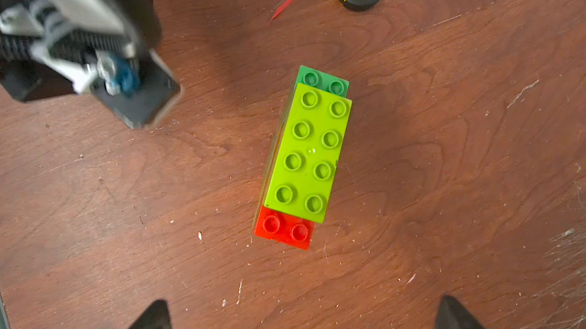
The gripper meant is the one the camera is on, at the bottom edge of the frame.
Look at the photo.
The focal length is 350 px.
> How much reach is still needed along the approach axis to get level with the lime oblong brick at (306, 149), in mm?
Still 91 millimetres.
